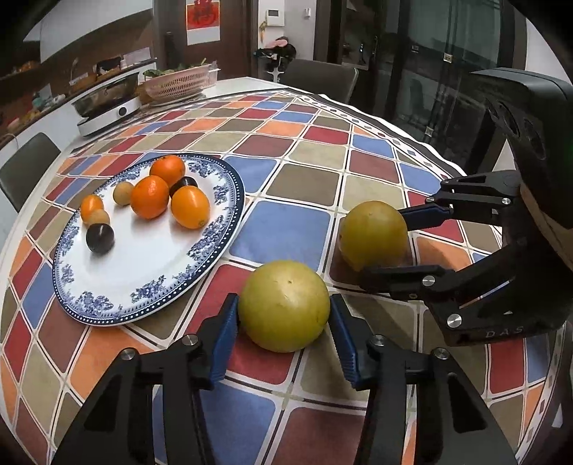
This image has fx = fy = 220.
The distance between the lens and pixel (132, 256) is 15.1 centimeters.
Measured from the camera, pixel (261, 274) is 10.2 centimeters away.
From the camera, pixel (267, 364) is more distant than pixel (438, 304) by 2.6 centimeters.
The camera depth at pixel (308, 200) is 20.3 centimeters.
The camera depth at pixel (421, 243) is 17.3 centimeters.
In camera coordinates, pixel (178, 362) has a depth of 6.1 centimeters.
